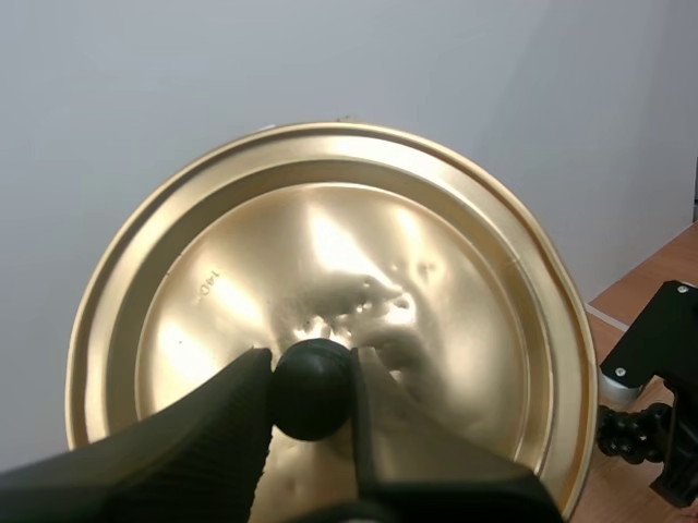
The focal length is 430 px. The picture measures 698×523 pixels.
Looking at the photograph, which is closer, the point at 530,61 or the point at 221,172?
the point at 221,172

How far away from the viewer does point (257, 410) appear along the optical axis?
0.11 m

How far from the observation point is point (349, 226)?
14.6 cm

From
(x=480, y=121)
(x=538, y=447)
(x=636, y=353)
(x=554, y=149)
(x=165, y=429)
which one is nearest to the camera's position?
(x=165, y=429)

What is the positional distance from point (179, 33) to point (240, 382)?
1.005 feet

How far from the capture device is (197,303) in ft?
0.49

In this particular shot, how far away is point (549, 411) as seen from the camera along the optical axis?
128mm

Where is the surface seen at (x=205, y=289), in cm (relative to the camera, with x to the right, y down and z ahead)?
(-5.3, 1.0, 14.9)

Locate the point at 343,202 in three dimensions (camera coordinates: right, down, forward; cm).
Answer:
(-0.5, -2.0, 14.7)

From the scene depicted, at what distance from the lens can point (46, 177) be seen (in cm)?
30.7

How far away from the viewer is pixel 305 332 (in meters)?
0.14

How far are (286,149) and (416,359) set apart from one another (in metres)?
0.08

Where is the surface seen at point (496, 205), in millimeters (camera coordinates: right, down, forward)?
(45, -18, 135)

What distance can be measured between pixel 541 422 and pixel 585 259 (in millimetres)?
579

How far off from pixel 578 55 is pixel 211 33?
1.329 feet

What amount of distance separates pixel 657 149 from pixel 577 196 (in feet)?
0.52

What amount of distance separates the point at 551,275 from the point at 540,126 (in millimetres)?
428

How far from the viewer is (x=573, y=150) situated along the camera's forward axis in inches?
21.01

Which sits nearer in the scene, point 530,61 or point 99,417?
point 99,417

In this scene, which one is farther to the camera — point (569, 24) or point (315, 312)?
point (569, 24)

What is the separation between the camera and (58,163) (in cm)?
30.7

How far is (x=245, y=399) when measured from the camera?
0.10 meters

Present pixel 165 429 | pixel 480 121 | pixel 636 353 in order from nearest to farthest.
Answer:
pixel 165 429 < pixel 636 353 < pixel 480 121
